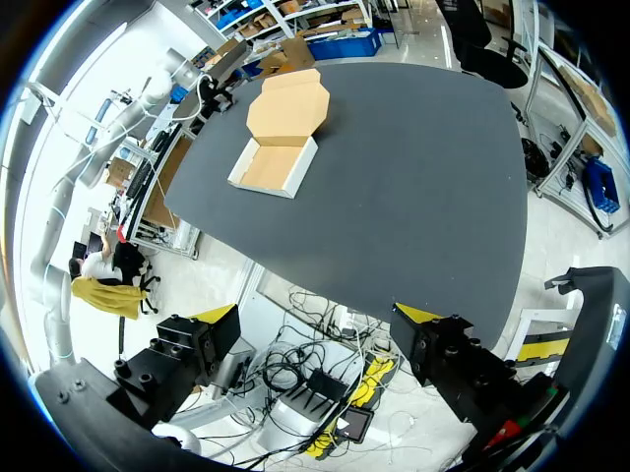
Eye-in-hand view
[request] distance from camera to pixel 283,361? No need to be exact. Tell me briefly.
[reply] Pixel 283,361 sits 97 centimetres from the camera.
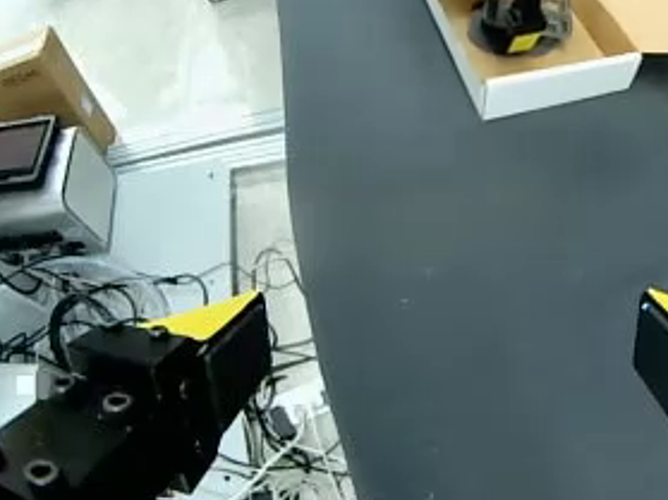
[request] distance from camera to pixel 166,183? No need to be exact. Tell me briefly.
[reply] Pixel 166,183 sits 124 centimetres from the camera.
